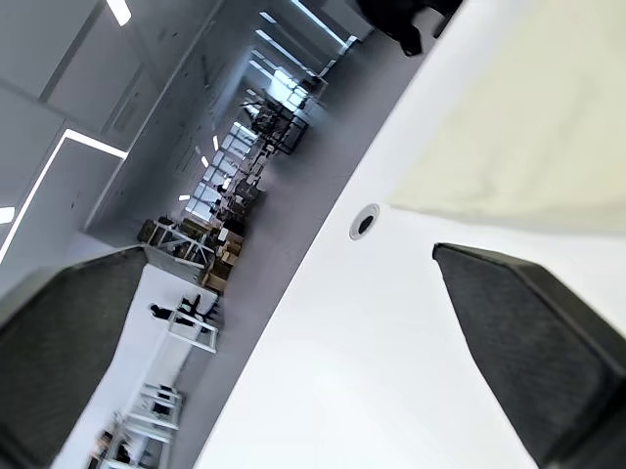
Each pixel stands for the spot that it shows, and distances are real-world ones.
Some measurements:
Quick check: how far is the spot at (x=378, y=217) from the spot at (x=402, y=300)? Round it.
approximately 7 inches
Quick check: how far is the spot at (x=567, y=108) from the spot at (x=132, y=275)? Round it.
approximately 13 inches
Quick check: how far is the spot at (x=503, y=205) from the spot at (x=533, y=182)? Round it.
approximately 1 inch
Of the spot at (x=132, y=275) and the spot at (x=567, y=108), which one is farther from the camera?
the spot at (x=567, y=108)
